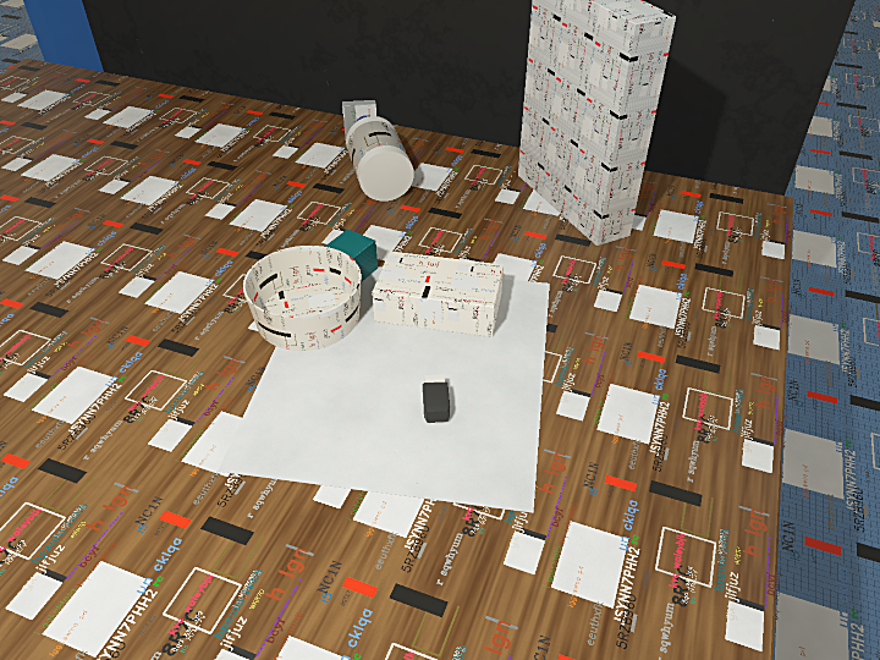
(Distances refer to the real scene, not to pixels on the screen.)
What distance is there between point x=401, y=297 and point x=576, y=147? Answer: 26.8 cm
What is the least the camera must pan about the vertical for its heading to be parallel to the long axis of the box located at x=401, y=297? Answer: 79°
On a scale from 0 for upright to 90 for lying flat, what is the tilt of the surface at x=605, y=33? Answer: 0°
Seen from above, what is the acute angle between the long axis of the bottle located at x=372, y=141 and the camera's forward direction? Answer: 15°
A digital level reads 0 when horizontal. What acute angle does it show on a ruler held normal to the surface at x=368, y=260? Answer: 0°
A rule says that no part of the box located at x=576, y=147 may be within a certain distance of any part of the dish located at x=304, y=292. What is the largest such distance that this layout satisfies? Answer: 27.0 cm
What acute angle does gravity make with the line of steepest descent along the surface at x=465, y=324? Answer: 0°
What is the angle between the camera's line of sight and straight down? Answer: 48°
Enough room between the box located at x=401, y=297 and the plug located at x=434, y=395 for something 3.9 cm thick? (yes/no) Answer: yes
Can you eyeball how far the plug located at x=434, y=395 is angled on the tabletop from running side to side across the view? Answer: 86°
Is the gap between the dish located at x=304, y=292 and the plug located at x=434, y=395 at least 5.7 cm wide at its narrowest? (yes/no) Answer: yes
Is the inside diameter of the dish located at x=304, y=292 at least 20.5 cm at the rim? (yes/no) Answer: no
